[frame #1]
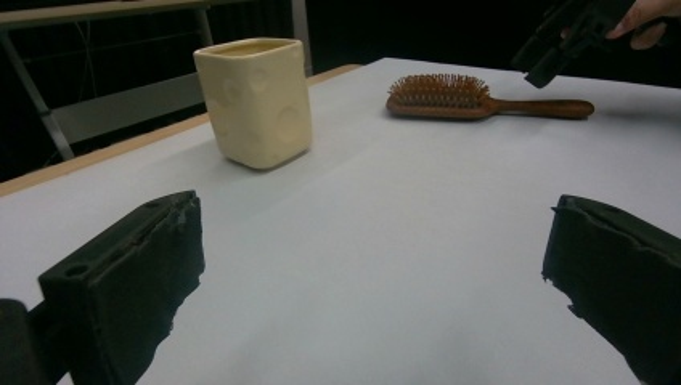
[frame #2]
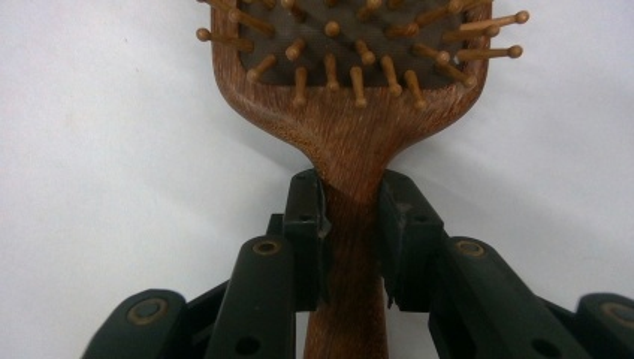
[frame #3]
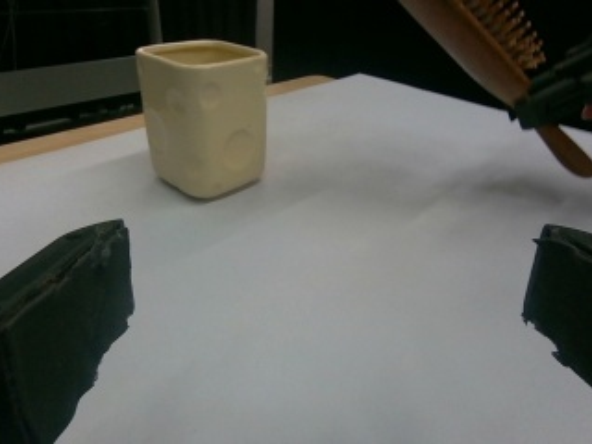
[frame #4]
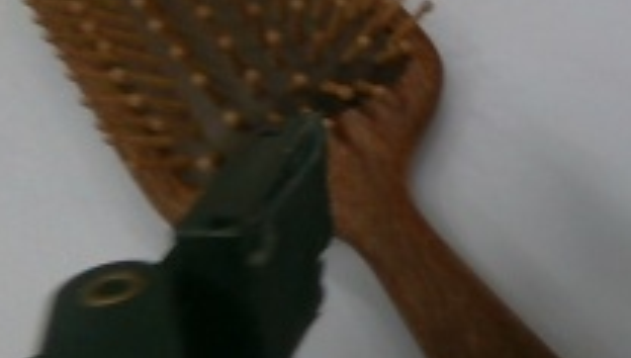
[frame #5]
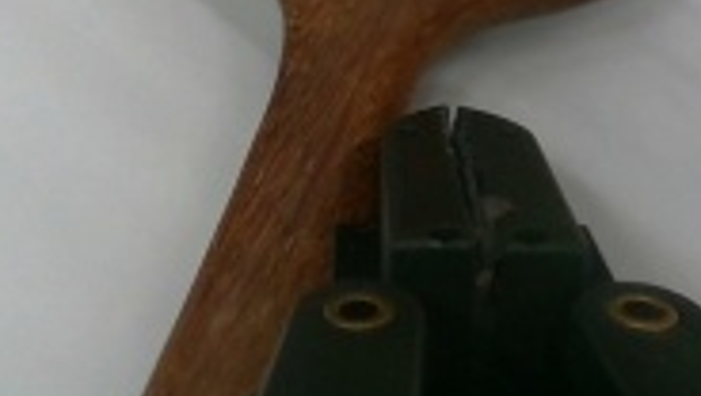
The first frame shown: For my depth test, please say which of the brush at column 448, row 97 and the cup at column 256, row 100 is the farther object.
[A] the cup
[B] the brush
B
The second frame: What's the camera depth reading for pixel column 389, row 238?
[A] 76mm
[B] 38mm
A
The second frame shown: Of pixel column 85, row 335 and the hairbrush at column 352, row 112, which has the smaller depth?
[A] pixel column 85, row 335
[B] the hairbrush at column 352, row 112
B
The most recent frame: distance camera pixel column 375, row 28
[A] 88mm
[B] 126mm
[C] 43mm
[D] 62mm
A
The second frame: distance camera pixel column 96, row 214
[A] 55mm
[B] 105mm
B
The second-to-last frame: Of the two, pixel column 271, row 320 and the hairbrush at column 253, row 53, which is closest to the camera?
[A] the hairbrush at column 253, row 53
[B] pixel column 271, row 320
B
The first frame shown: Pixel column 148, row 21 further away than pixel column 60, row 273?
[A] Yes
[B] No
A
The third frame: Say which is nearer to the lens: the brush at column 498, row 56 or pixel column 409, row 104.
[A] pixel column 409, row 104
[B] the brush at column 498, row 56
B
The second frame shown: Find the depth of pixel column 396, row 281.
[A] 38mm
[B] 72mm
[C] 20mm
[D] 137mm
B
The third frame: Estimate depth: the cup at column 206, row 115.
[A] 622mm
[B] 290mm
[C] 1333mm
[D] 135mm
B
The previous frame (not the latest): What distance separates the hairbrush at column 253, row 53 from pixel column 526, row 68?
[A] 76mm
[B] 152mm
A
